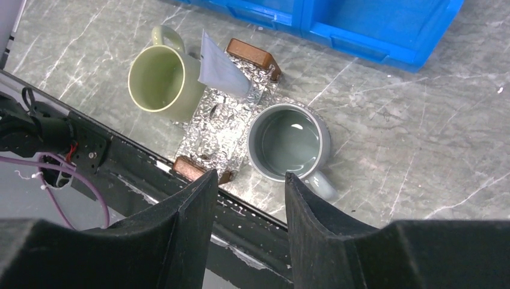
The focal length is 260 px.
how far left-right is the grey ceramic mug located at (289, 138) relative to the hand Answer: Right: 4.8cm.
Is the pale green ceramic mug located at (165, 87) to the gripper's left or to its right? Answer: Left.
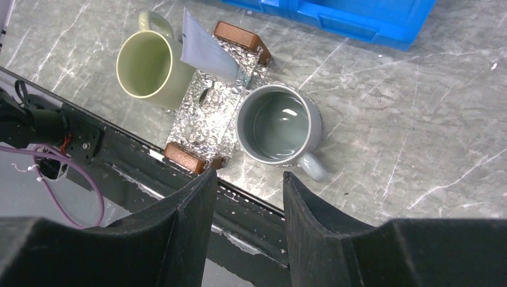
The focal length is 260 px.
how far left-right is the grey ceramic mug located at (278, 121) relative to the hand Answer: Right: 3.5cm.
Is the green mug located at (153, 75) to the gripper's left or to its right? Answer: Left.
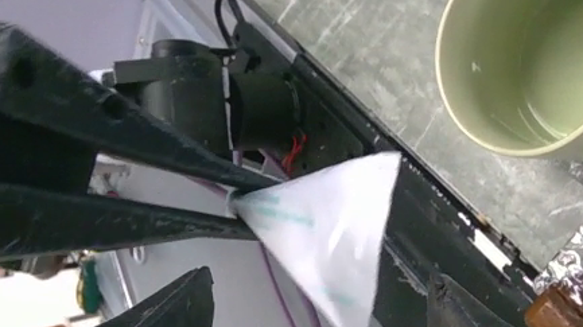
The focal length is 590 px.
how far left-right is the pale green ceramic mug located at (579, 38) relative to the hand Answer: Right: 13.4cm.
